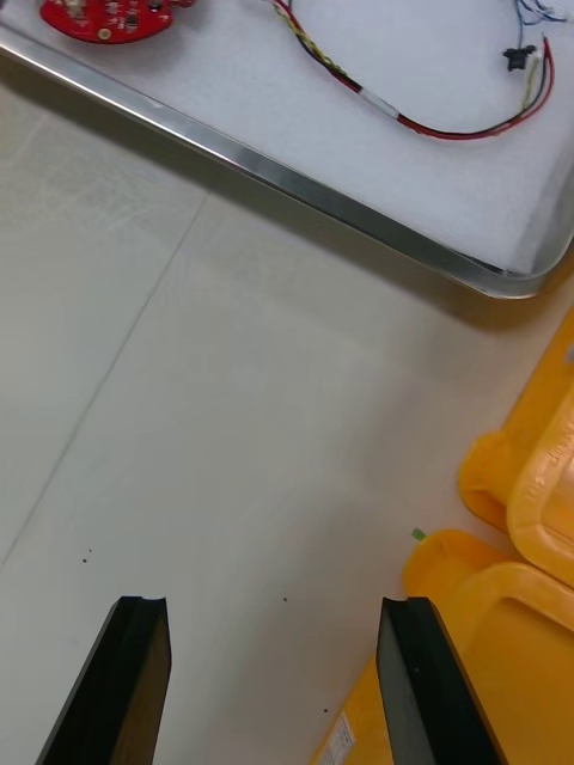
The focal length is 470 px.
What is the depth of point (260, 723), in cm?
24.9
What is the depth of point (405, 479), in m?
0.252
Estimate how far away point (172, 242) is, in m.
0.245
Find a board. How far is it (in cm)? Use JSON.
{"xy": [109, 19], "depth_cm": 22.8}
